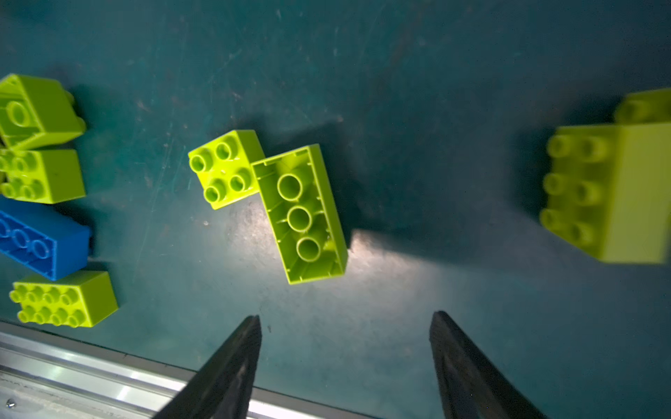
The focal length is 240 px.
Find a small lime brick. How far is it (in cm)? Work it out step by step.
Position in the image: (224, 168)
Opposite edges: (199, 180), (263, 153)
Size in pixels = sqrt((263 - 199)^2 + (180 - 153)^2) = 69 px
Actual size: about 3.6 cm
Depth = focal length * actual size / size in pixels = 240 * 3.6 / 69 = 12.5 cm
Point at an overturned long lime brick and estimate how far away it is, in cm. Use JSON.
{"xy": [300, 214], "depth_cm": 12.5}
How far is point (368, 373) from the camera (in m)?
0.161
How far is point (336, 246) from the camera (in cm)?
12.0
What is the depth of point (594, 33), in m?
0.101
